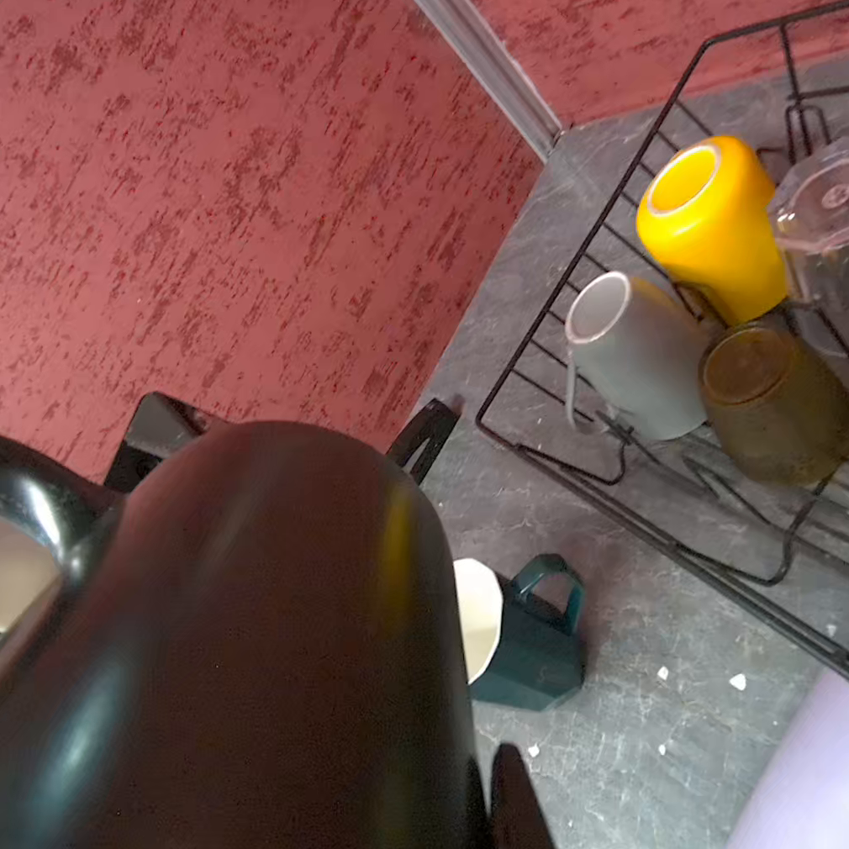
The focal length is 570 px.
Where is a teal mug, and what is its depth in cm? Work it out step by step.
Position in the image: (519, 635)
Opposite edges: (518, 572), (528, 708)
Apparent span = √((528 - 518)² + (708 - 572)²) = 136 px
Actual span ≈ 8.8 cm
Distance = focal length · actual span / apparent span = 570 · 8.8 / 136 = 36.9 cm
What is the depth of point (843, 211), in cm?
29.4
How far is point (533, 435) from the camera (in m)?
0.568
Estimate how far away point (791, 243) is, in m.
0.308
